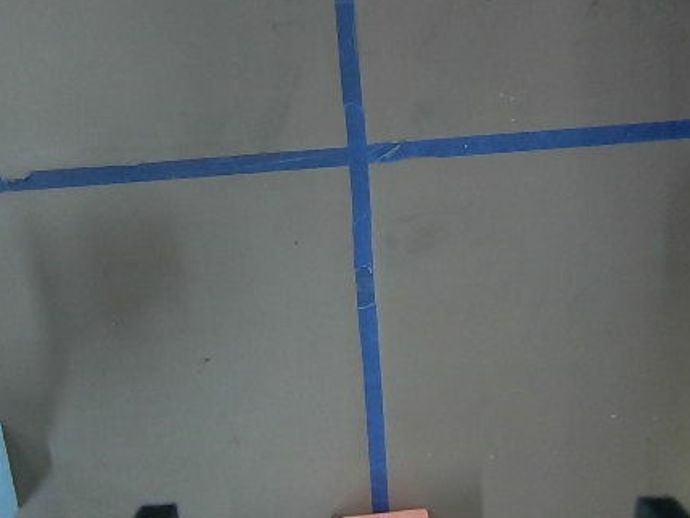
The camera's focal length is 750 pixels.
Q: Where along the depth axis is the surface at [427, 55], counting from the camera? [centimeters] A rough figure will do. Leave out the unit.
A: 38
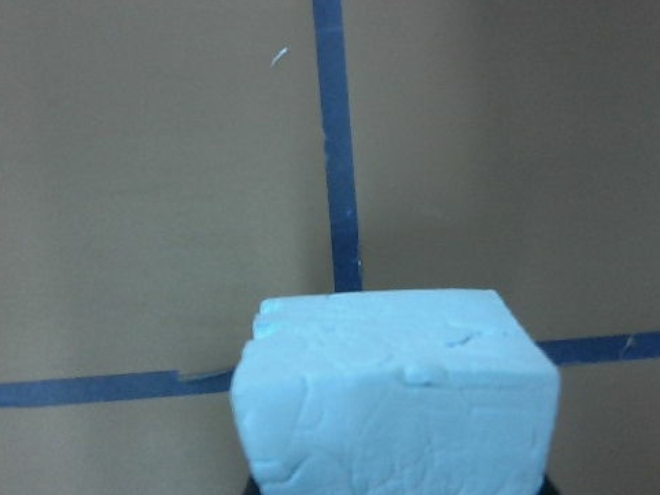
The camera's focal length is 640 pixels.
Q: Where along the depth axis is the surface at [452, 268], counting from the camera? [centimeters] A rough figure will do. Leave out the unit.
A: 23
